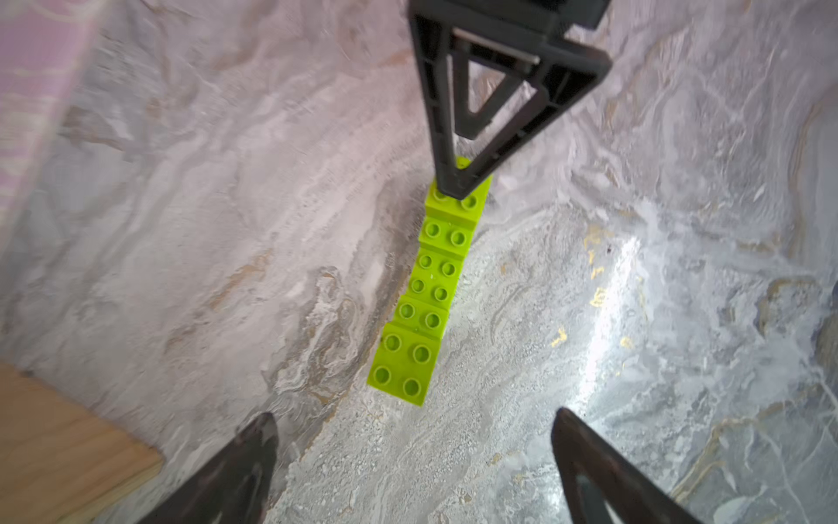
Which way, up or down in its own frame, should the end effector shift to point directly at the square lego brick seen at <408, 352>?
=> down
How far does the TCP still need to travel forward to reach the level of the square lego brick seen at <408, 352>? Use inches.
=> 2.3
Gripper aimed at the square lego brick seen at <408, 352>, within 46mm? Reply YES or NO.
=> YES
